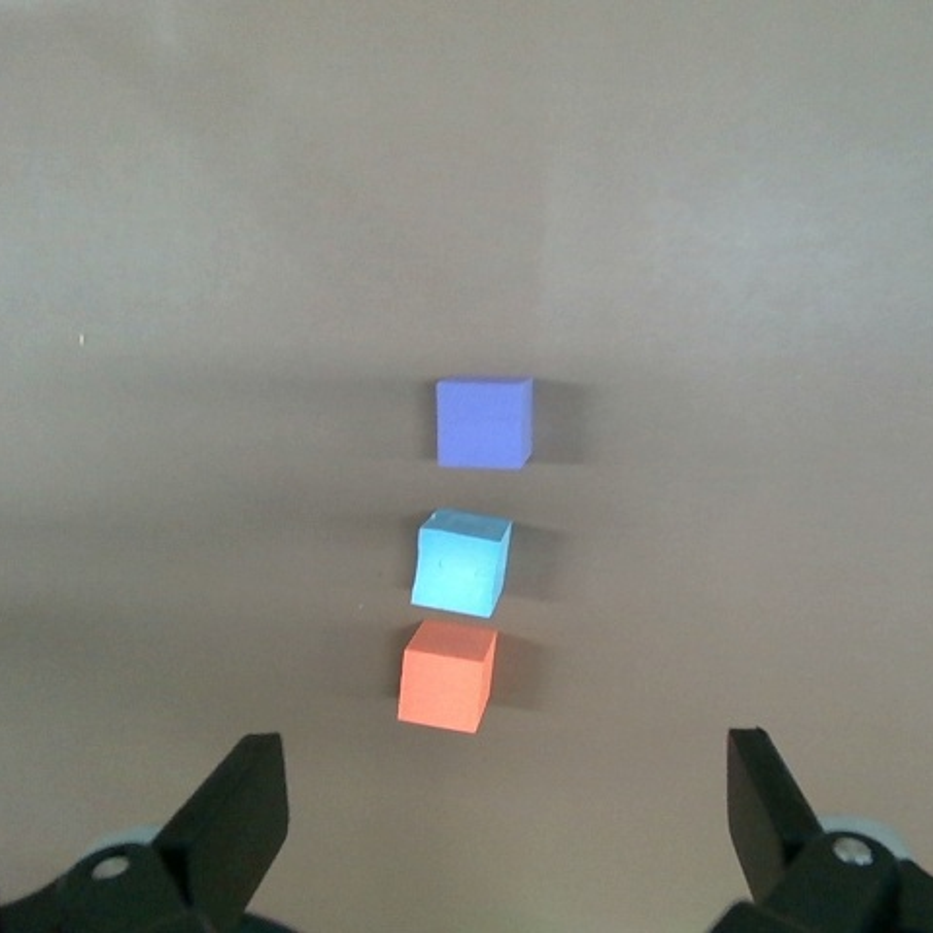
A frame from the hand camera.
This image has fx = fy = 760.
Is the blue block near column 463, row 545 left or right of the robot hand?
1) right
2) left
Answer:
2
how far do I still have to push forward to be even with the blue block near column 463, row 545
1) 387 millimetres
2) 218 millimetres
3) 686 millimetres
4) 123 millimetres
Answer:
1
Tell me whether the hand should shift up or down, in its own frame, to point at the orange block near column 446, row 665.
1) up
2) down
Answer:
2
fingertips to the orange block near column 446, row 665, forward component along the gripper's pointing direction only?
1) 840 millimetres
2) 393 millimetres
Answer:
2
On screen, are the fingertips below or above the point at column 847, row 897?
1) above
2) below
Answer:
1
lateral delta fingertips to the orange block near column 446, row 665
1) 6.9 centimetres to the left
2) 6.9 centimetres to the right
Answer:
1
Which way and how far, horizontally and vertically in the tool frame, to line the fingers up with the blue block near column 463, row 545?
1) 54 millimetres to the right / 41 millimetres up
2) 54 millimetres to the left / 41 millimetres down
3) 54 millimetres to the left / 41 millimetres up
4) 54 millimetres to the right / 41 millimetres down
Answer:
2
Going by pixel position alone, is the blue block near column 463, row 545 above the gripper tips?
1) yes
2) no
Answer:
1
